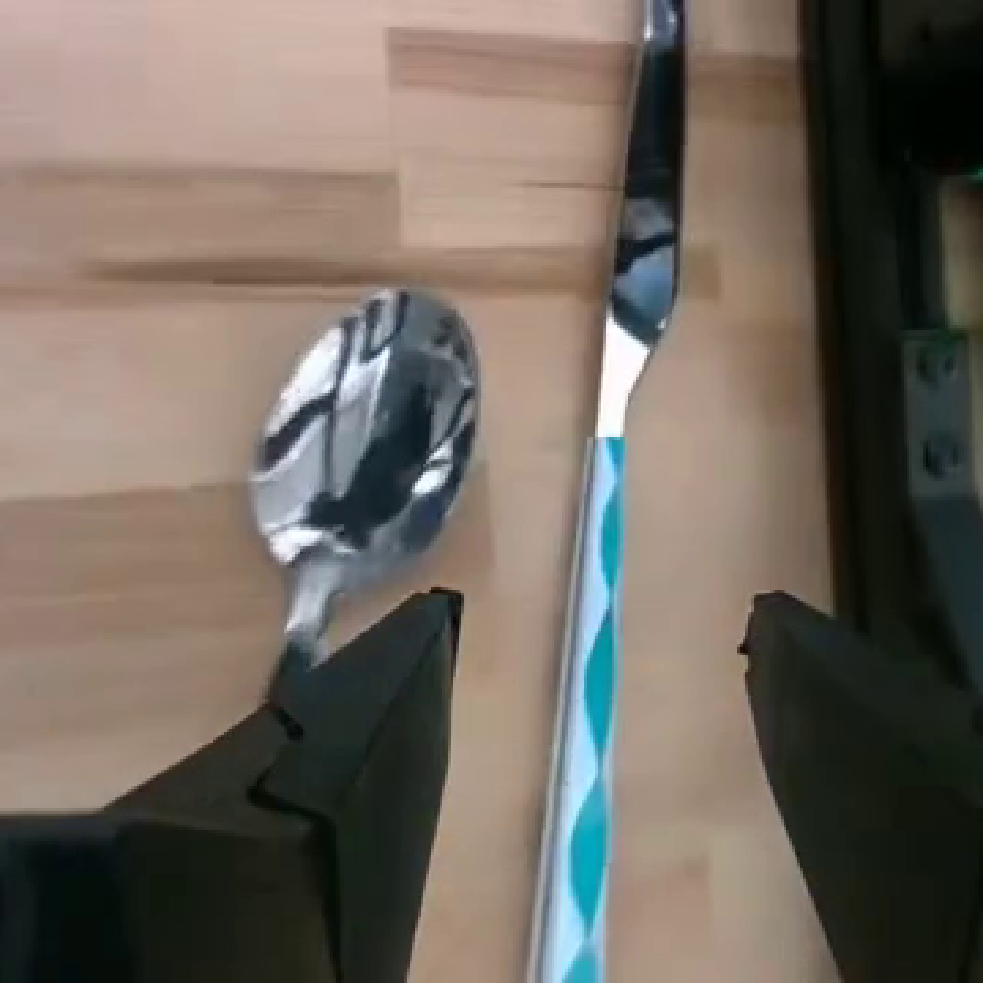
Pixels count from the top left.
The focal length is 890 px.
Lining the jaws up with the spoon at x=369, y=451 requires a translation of 4.4 cm to the left and 0.3 cm up.
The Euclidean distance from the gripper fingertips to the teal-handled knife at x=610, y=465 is 8.9 cm.
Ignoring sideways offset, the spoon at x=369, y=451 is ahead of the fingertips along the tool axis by 6.9 cm.
